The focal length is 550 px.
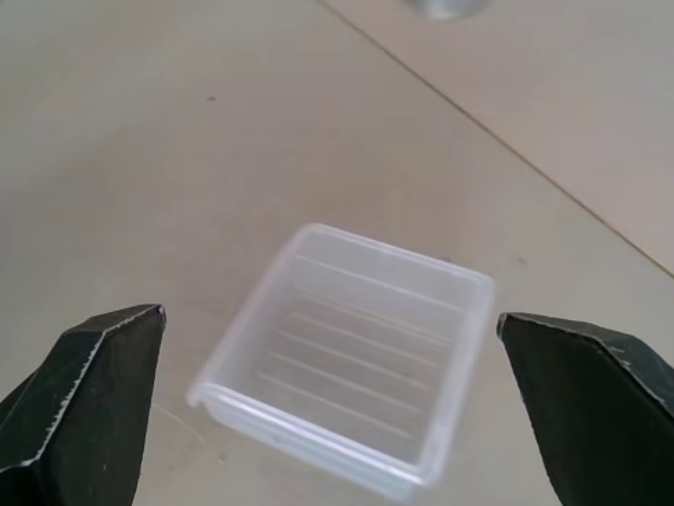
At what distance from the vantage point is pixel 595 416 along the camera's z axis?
7.8cm

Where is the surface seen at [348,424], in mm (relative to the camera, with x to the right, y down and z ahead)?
(5, 77, 246)

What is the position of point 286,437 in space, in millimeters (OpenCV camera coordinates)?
(-21, 78, 230)

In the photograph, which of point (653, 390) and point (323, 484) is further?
point (323, 484)

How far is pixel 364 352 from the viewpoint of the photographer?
0.897 ft

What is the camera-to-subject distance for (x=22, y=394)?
0.205 ft

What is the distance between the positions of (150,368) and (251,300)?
0.181m

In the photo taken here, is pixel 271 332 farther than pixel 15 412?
Yes

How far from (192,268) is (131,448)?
0.229 m

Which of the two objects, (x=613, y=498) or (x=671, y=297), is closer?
(x=613, y=498)

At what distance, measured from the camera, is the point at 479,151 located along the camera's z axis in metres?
0.389

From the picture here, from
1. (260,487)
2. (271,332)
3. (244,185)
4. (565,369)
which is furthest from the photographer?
(244,185)

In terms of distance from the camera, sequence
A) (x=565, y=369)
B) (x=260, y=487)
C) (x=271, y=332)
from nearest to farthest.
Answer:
(x=565, y=369) → (x=260, y=487) → (x=271, y=332)

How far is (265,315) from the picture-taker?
28.0cm

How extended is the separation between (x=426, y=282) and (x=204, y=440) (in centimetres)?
12.6

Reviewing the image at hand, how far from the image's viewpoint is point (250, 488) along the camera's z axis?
0.224m

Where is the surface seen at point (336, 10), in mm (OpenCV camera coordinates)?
(-1, -225, 516)

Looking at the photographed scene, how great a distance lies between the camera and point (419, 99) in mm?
427

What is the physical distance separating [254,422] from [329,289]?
85 mm

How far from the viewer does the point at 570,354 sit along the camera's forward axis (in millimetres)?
83

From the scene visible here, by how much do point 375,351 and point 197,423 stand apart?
3.64 inches

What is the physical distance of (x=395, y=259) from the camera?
264 mm

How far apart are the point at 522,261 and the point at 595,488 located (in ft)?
0.841
